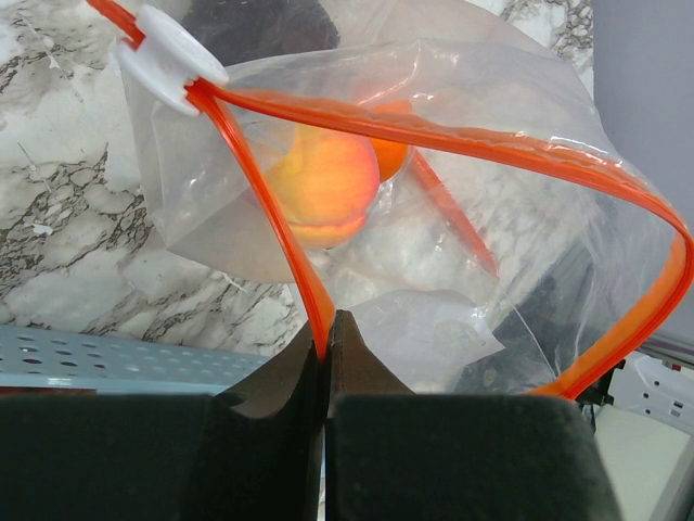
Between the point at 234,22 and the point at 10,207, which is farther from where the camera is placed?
the point at 234,22

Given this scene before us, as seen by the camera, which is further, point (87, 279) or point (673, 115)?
point (673, 115)

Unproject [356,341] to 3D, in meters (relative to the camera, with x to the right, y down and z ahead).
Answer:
(0.001, 0.019, 0.110)

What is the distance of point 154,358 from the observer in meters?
0.25

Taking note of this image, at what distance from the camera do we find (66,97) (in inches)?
8.71

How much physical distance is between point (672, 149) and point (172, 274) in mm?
695

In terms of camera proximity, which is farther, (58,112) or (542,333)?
(542,333)

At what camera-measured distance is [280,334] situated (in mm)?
351

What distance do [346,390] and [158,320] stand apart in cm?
24.2

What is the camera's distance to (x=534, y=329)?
590mm

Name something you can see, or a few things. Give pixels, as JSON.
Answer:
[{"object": "bag", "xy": [455, 250]}]

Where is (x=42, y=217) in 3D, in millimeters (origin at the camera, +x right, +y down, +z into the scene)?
(-167, -26, 228)

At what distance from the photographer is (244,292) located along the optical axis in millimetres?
318

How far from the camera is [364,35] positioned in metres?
0.32

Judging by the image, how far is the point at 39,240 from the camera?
0.753 feet

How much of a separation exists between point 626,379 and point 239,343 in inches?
17.41

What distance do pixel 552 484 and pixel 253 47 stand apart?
30.1cm

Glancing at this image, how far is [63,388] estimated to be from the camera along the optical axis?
0.18m
